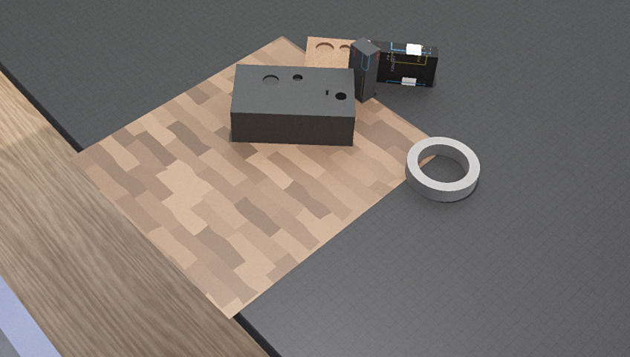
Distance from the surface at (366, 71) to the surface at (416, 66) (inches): 3.9
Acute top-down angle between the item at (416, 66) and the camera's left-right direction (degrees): 6
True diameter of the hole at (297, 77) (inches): 0.6
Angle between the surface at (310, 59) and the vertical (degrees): 90
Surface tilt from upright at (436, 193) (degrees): 1
